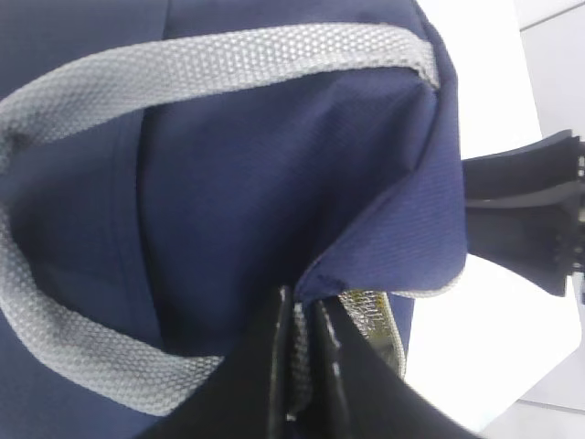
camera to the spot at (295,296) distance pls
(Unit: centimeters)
10.4 centimeters.
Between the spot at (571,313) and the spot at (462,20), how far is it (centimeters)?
49.8 centimeters.
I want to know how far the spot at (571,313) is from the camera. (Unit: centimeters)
74.2 centimeters.
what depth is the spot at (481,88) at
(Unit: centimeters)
63.7 centimeters.
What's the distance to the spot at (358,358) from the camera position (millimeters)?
83 millimeters.
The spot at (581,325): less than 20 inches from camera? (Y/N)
N.
